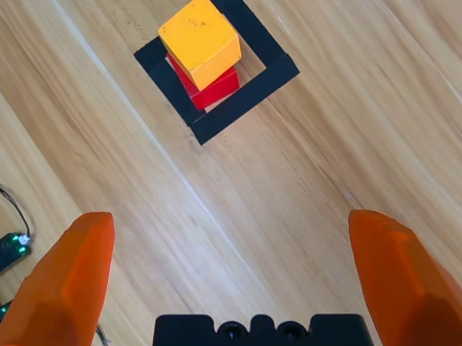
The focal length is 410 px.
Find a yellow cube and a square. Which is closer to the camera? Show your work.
Yellow cube: at (200, 39), depth ≈ 26.9 cm
Square: at (205, 125), depth ≈ 34.8 cm
Compare the depths: 26.9 < 34.8
Answer: yellow cube
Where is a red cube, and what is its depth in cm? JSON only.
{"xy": [226, 84], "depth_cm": 32.7}
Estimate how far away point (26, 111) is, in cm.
36.8
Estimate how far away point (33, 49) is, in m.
0.37
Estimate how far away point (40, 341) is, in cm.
9.1
